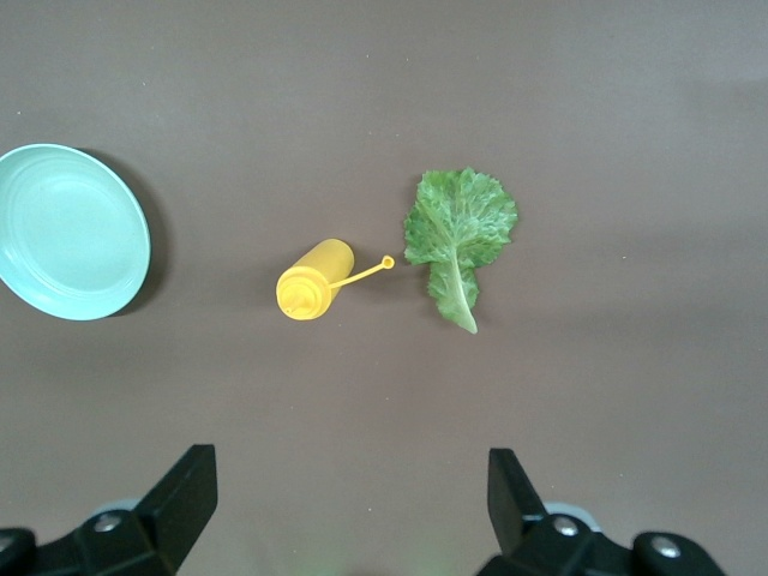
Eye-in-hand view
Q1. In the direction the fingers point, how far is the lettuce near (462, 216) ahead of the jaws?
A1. Approximately 33.3 centimetres.

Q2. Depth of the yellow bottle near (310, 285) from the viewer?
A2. Approximately 37.7 centimetres.

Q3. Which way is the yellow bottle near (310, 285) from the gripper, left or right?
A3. Left.

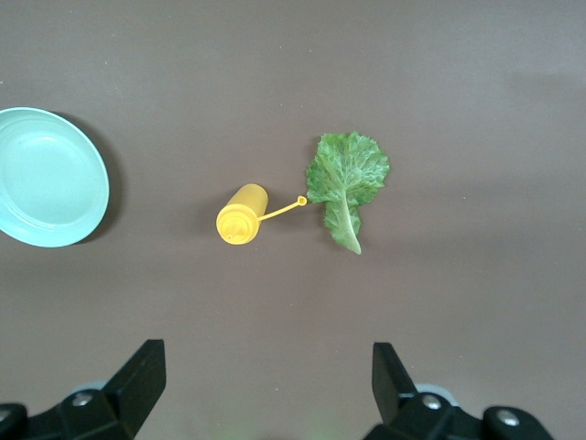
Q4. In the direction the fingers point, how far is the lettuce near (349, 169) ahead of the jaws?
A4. Approximately 34.8 centimetres.

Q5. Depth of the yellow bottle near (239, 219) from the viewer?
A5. Approximately 38.1 centimetres.

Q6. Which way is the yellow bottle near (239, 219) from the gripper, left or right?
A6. Left.

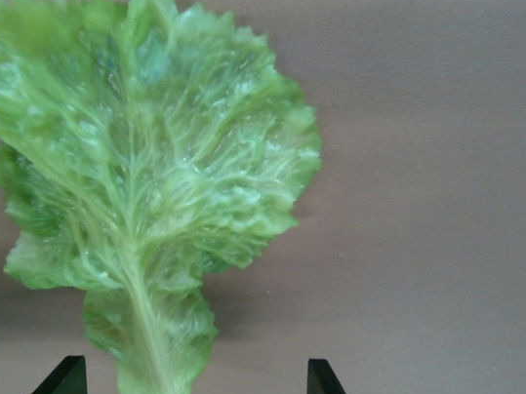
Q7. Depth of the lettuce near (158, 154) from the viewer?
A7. Approximately 12.3 centimetres.

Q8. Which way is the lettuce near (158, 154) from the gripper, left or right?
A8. Left.

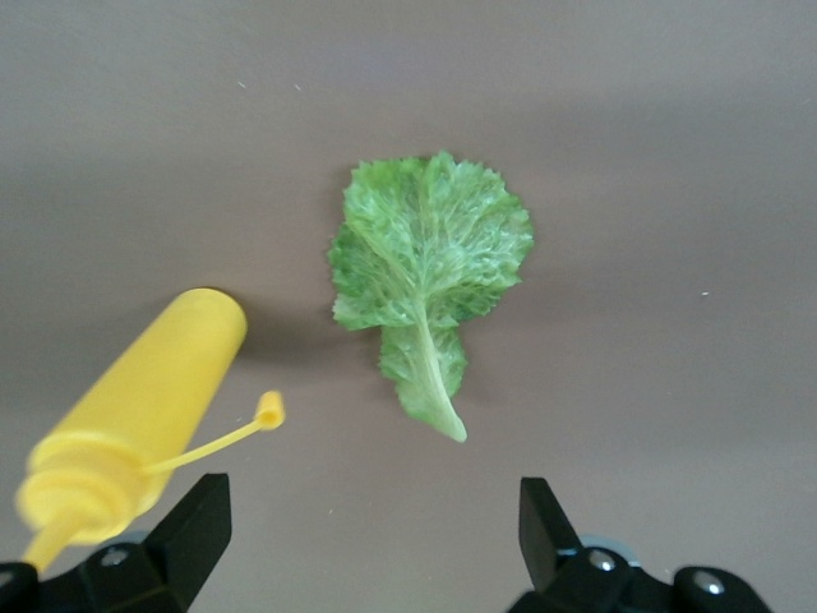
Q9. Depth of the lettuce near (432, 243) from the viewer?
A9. Approximately 27.7 centimetres.

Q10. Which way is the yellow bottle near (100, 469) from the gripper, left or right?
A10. Left.

